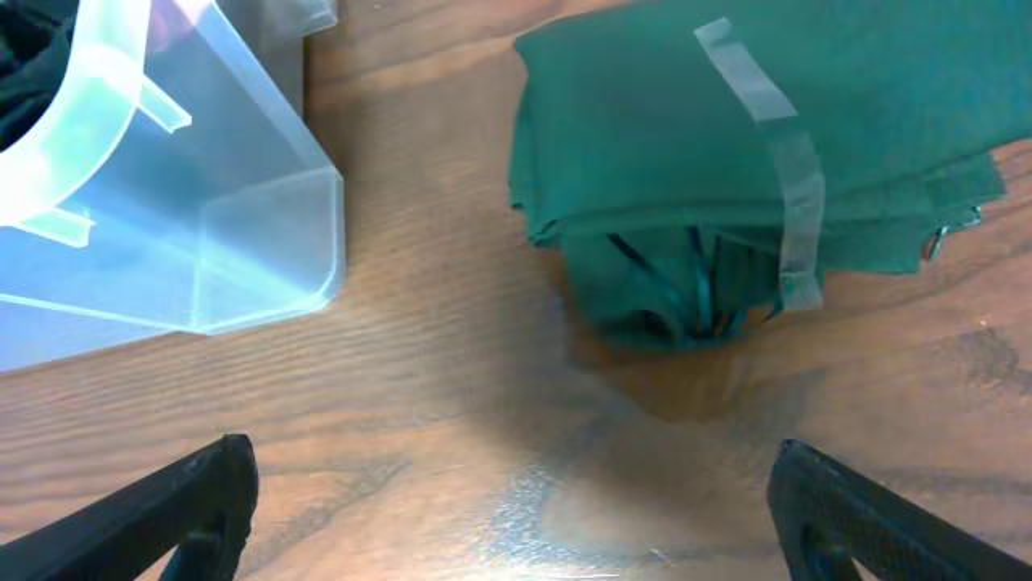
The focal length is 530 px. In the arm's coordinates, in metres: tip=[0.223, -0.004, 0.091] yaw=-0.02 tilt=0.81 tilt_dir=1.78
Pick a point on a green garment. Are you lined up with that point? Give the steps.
Green garment: at (642, 162)
Spot straight below the gripper: (578, 482)
Gap right in the image ≈ 0.031 m
Gap up in the image ≈ 0.100 m
Image right, in the arm's axes = (cos(yaw), sin(yaw)) = (cos(-0.02), sin(-0.02)) = (1.000, -0.020)
Image up, in the arm's axes = (-sin(yaw), cos(yaw)) = (0.020, 1.000)
Move = gap right · image right + gap up · image up = 0.031 · (1.000, -0.020) + 0.100 · (0.020, 1.000) = (0.033, 0.099) m
Target = tip + move = (0.223, -0.004) + (0.033, 0.099) = (0.256, 0.095) m
Distance to move = √(0.033² + 0.099²) = 0.104 m
Lined up (within 0.02 m)? 0.104 ≥ 0.02, so no
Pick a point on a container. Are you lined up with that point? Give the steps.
Container: at (137, 239)
Spot straight below the gripper: (578, 482)
Gap right in the image ≈ -0.126 m
Gap up in the image ≈ 0.070 m
Image right, in the arm's axes = (cos(yaw), sin(yaw)) = (cos(-0.02), sin(-0.02)) = (1.000, -0.020)
Image up, in the arm's axes = (-sin(yaw), cos(yaw)) = (0.020, 1.000)
Move = gap right · image right + gap up · image up = -0.126 · (1.000, -0.020) + 0.070 · (0.020, 1.000) = (-0.125, 0.073) m
Target = tip + move = (0.223, -0.004) + (-0.125, 0.073) = (0.098, 0.069) m
Distance to move = √((-0.125)² + 0.073²) = 0.145 m
Lined up (within 0.02 m)? 0.145 ≥ 0.02, so no
